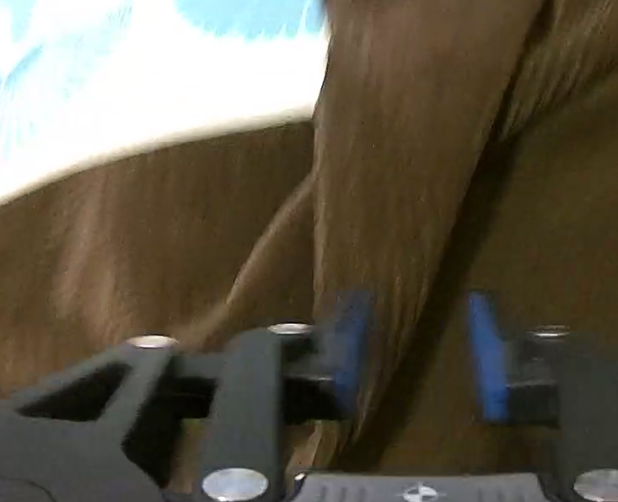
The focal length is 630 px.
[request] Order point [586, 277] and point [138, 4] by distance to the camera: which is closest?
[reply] Point [586, 277].
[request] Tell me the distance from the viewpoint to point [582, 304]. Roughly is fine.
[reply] 0.24 m.
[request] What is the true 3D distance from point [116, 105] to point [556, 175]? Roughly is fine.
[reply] 0.31 m.
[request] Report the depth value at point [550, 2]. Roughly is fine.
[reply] 0.30 m.
